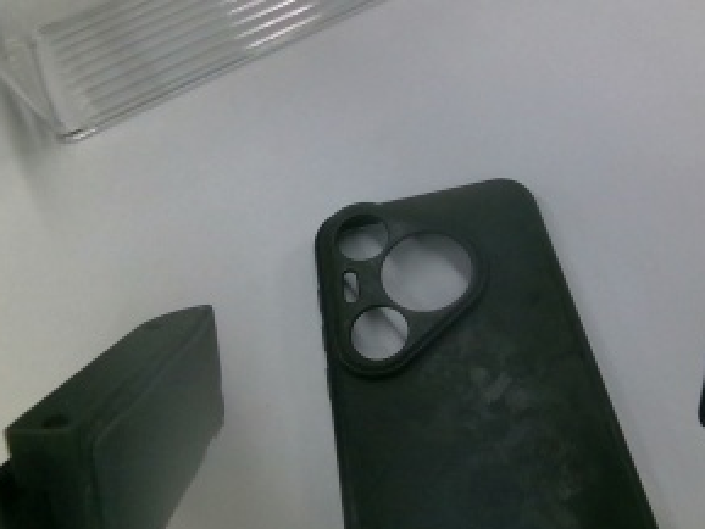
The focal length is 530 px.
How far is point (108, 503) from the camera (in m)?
0.056
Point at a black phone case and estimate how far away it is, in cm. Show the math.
Location: (493, 493)
Endpoints: (332, 410), (601, 380)
Size in the image = √((601 - 332)² + (410 - 380)²) = 271 px
Physical size ≈ 7.6 cm
Distance = focal length · physical size / size in the image = 530 · 7.6 / 271 = 14.9 cm
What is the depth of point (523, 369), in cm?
14.9
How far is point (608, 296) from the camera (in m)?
0.170
